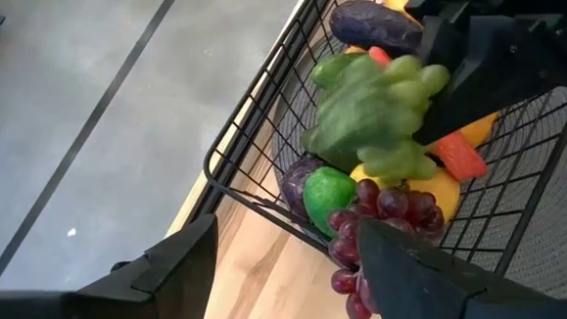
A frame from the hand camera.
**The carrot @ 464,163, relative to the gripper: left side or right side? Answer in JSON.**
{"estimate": "right"}

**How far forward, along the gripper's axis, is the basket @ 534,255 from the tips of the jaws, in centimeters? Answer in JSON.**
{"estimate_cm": 14.9}

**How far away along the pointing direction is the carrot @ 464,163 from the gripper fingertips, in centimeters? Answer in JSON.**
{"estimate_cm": 16.3}

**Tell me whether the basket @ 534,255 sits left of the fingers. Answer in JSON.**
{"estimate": false}

